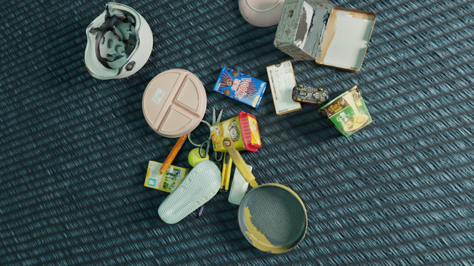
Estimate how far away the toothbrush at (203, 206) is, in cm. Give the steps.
Opposite edges: (216, 163), (199, 217)
Physical size across the view ≈ 17.8 cm
Size in pixels = sqrt((216 - 199)^2 + (217 - 163)^2) = 57 px
Focal length ≈ 340 px
Distance from the camera = focal length * physical size / size in pixels = 340 * 17.8 / 57 = 106.2 cm
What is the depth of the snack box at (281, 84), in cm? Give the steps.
Opposite edges: (278, 63), (289, 112)
Physical size across the view ≈ 15.0 cm
Size in pixels = sqrt((289 - 278)^2 + (112 - 63)^2) = 50 px
Distance from the camera = focal length * physical size / size in pixels = 340 * 15.0 / 50 = 102.0 cm
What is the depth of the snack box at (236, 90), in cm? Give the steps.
Opposite edges: (218, 77), (262, 96)
Physical size across the view ≈ 15.2 cm
Size in pixels = sqrt((262 - 218)^2 + (96 - 77)^2) = 48 px
Distance from the camera = focal length * physical size / size in pixels = 340 * 15.2 / 48 = 107.7 cm
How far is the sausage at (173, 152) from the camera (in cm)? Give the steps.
Opposite edges: (185, 135), (160, 173)
Physical size across the view ≈ 14.8 cm
Size in pixels = sqrt((185 - 160)^2 + (173 - 135)^2) = 45 px
Distance from the camera = focal length * physical size / size in pixels = 340 * 14.8 / 45 = 111.8 cm
